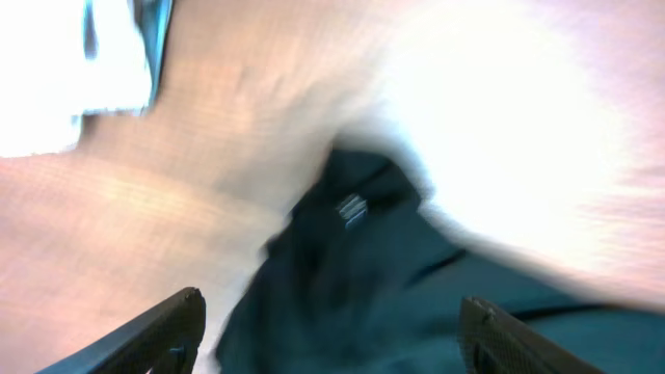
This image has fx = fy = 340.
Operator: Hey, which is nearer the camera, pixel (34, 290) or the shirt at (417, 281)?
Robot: The shirt at (417, 281).
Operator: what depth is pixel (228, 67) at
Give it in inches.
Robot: ~12.5 inches.
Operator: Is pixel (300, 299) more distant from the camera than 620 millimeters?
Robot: No.
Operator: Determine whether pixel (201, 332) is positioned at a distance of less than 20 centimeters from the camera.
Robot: Yes.
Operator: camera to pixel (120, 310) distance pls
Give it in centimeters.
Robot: ~36.0 centimeters.
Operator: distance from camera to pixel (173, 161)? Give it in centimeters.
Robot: ~33.4 centimeters.
